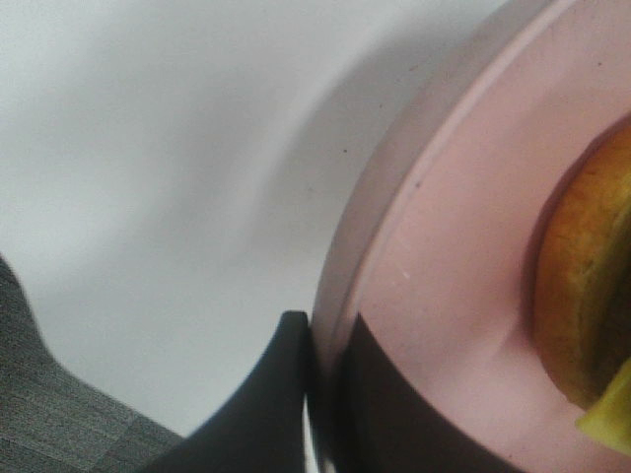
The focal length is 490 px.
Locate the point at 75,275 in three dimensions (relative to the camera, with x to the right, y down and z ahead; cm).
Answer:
(-8.3, 2.0, 17.1)

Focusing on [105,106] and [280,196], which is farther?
[280,196]

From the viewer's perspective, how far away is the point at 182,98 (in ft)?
0.567

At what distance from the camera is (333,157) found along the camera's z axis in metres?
0.210

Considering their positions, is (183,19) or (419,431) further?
(183,19)

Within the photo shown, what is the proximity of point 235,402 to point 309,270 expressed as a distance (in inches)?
5.56

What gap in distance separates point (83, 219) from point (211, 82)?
65 millimetres

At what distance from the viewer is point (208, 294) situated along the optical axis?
0.648 feet

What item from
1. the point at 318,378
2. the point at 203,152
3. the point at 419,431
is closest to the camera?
the point at 419,431

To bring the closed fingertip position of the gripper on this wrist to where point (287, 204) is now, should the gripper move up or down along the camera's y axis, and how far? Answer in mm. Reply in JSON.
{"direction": "up", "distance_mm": 37}

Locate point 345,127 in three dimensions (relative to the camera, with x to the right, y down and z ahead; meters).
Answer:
(0.013, -0.038, 0.209)

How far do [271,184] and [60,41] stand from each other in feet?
0.283

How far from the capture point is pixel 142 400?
196 millimetres

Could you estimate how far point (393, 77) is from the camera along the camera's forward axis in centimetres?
21.4

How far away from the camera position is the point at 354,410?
77 millimetres

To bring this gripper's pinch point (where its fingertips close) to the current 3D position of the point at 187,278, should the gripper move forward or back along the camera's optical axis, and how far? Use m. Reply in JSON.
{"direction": "forward", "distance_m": 0.071}

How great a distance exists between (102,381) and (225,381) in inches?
1.95

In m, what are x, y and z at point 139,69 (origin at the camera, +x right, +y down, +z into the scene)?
(-0.058, -0.049, 0.164)

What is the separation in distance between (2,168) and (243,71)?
8.4 cm

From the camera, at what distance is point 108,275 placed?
0.177m

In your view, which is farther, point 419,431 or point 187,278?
point 187,278

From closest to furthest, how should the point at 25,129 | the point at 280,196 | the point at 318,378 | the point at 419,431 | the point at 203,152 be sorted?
the point at 419,431
the point at 318,378
the point at 25,129
the point at 203,152
the point at 280,196

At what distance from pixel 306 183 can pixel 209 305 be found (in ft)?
0.209

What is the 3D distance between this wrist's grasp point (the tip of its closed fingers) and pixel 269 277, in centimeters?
9.2

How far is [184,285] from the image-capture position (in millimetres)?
192

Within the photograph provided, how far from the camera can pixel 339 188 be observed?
215 millimetres

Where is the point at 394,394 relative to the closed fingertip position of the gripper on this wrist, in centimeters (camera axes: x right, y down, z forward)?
(1.3, -0.2, -3.9)
